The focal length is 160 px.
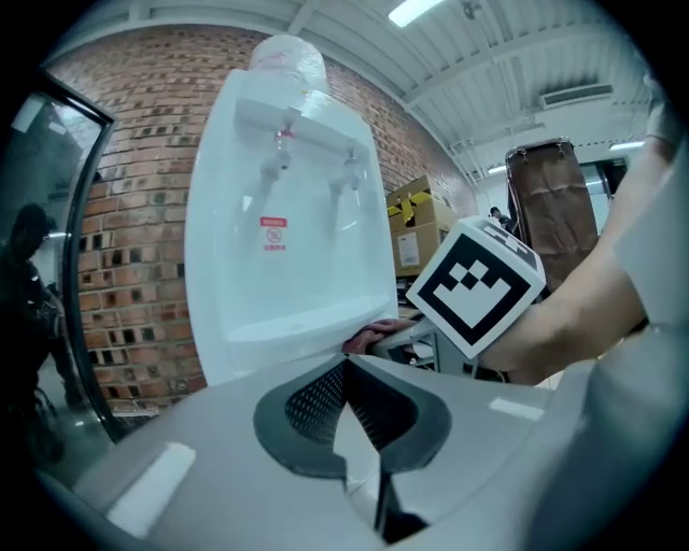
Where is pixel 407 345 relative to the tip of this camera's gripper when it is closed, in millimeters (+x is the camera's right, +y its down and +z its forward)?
(49, 10, 24)

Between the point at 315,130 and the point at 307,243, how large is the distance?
0.188m

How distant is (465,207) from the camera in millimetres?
2431

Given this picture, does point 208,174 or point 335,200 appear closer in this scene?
point 208,174

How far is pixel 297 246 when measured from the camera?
0.675ft

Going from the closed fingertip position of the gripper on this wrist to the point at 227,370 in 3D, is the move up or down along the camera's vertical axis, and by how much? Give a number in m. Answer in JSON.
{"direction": "down", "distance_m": 0.036}

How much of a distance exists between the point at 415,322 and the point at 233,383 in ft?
0.579

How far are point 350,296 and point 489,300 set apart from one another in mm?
194

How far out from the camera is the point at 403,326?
0.179m

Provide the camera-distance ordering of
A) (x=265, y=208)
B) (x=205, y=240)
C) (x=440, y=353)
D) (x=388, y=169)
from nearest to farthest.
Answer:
1. (x=440, y=353)
2. (x=205, y=240)
3. (x=265, y=208)
4. (x=388, y=169)

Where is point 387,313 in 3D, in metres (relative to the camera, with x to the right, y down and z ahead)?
(0.072, 0.065, 0.264)

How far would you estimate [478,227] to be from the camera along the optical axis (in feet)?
0.266

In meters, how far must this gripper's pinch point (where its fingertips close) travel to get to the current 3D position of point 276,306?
0.115

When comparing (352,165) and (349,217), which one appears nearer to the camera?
(352,165)

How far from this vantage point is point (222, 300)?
0.141m

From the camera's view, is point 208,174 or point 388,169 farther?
point 388,169

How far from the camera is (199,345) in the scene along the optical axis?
108mm

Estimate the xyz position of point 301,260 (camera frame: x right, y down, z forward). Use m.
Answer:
(-0.054, -0.018, 0.208)

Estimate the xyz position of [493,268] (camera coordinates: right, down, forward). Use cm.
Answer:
(8.3, -0.4, 7.1)

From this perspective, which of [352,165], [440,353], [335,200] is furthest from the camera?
[335,200]

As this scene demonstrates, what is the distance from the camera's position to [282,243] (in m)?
0.193

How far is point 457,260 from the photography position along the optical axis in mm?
86

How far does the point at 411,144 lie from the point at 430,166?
380 millimetres

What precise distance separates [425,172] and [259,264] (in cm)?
186.9

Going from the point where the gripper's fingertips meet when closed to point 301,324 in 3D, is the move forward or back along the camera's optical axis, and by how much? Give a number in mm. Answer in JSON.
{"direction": "forward", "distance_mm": 55}

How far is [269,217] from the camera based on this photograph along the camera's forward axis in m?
0.184

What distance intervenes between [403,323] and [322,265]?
13.0 centimetres
